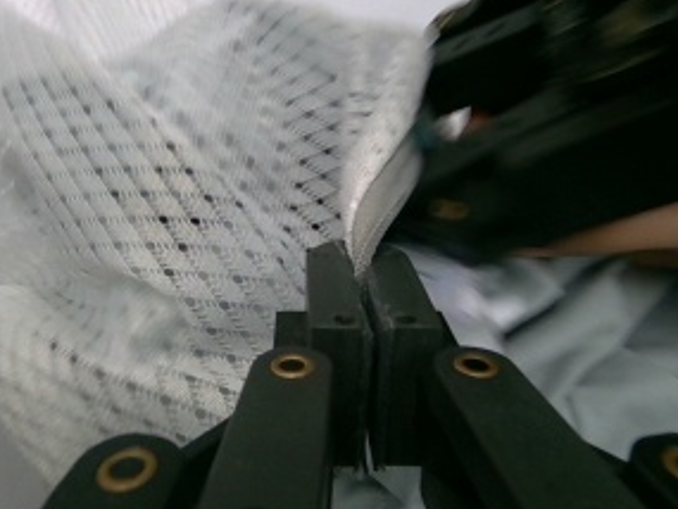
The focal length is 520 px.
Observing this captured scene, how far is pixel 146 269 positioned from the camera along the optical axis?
0.446ft

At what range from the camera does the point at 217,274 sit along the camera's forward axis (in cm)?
13.0

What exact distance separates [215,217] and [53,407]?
6.5 cm

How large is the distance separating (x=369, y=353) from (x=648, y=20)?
8.8 centimetres

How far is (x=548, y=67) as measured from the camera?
0.145m

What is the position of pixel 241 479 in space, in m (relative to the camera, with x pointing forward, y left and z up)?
(0.052, 0.010, -0.023)

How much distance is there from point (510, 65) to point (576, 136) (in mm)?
54

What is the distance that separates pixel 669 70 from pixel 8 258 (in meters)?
0.191

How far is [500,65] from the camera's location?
15.2 centimetres

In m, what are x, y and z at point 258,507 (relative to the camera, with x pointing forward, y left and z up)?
(0.049, 0.008, -0.024)

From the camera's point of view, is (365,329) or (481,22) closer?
(365,329)

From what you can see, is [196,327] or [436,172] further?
[196,327]

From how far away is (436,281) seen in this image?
123 mm

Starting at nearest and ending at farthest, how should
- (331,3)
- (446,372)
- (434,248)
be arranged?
(446,372) < (434,248) < (331,3)

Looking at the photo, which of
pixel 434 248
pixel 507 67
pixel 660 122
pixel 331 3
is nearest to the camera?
pixel 660 122

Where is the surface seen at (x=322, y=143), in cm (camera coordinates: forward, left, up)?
(13.3, 0.5, 2.9)

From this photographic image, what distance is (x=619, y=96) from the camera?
10.7 centimetres

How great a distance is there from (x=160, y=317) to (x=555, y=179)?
10.1 centimetres

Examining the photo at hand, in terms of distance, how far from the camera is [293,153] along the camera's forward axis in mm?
138

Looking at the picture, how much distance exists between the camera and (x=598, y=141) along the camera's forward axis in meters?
0.105

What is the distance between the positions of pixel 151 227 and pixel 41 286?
0.057 meters

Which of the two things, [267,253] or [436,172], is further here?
[267,253]

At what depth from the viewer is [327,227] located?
13.0cm
